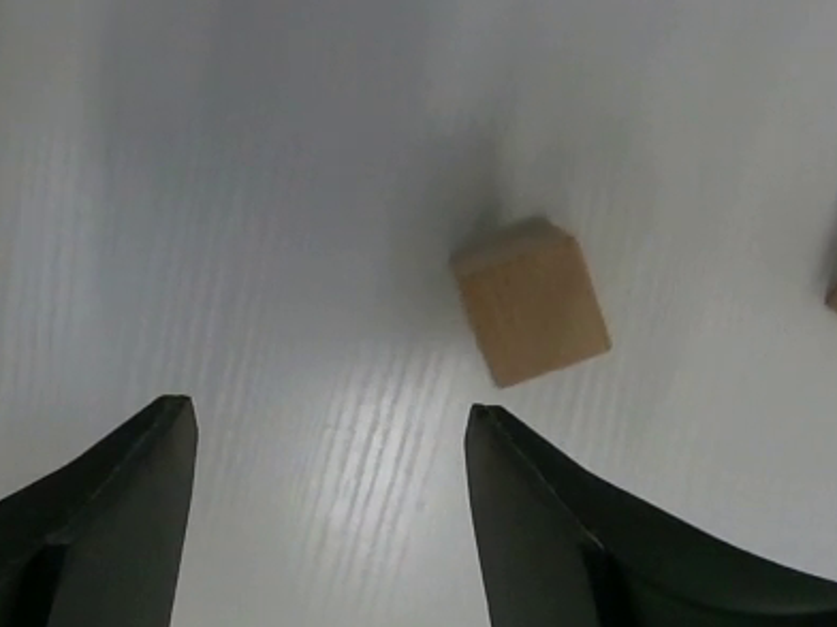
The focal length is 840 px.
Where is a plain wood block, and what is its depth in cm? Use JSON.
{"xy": [528, 297], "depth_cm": 19.8}
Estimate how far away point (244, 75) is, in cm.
21.7
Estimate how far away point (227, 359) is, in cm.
23.4
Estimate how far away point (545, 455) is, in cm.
11.8
